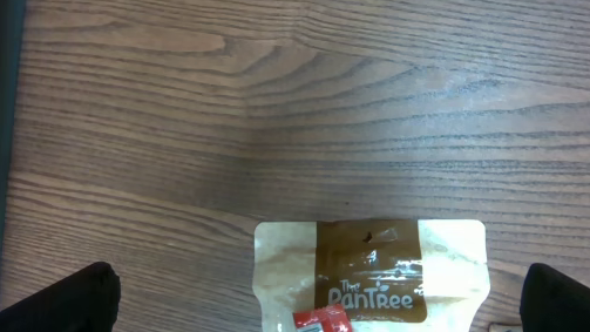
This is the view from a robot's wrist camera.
Q1. How far apart, point to point, are the surface at x=508, y=28 and the surface at x=407, y=302? Reply in plain English.
A1. Close to 19 cm.

Q2. Distance of the surface at x=373, y=286 from the lens? Reply in plain English.
A2. I'd estimate 24 cm.

Q3. So how far away from us is the surface at x=508, y=28 in this picture? Reply in plain English.
A3. Estimated at 23 cm.

Q4. How far back from the lens is the surface at x=319, y=147? Reply in plain English.
A4. Depth: 26 cm.

Q5. Where along the depth axis is the surface at x=407, y=302, counting from the camera? Reply in plain English.
A5. Looks like 24 cm.

Q6. Checking: how far is the surface at x=239, y=115 from my camera right now? Reply in plain English.
A6. Looks like 27 cm.

Q7. i need the depth for the surface at x=533, y=52
Reply in plain English.
A7. It's roughly 23 cm from the lens.

Q8. Depth to the surface at x=515, y=157, please. Reply in plain English.
A8. About 24 cm.

